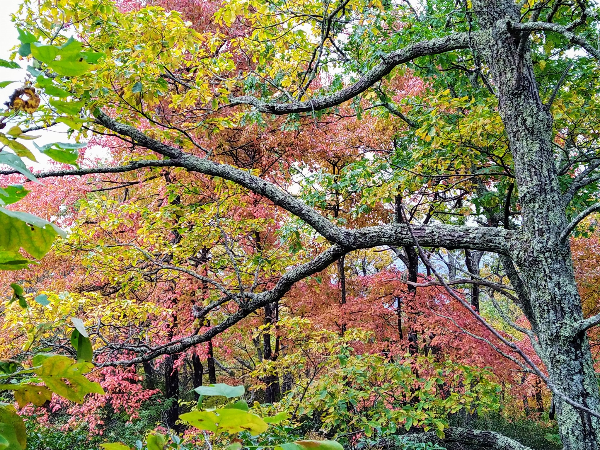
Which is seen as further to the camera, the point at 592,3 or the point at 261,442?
the point at 592,3

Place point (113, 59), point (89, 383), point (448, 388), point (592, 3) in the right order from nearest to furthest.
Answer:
point (89, 383) → point (113, 59) → point (592, 3) → point (448, 388)

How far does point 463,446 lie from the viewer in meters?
4.31

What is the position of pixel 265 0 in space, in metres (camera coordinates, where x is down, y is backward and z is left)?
(-1.65, -2.40, 0.25)

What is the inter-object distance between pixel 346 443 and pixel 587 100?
12.3ft

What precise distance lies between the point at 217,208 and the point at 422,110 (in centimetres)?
250

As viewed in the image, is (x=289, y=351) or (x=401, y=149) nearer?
(x=401, y=149)

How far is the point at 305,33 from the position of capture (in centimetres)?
313

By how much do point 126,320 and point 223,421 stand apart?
184 inches

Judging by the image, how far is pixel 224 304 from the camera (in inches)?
213

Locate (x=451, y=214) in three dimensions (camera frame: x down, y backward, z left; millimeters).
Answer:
(-119, -3533, -1640)

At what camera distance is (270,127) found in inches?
217

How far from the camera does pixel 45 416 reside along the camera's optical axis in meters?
6.41

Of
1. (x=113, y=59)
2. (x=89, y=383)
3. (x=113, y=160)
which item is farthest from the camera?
(x=113, y=160)

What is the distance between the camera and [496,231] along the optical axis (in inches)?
81.6

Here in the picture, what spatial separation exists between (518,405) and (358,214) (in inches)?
291

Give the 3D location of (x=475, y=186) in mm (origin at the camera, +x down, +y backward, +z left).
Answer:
(-493, -4141, -2234)

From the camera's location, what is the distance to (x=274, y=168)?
19.5ft

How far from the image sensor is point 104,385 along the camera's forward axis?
499 cm

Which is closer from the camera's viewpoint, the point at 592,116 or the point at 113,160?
the point at 592,116

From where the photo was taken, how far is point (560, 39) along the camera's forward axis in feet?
9.43

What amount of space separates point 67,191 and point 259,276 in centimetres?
364

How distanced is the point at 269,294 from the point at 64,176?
520 centimetres
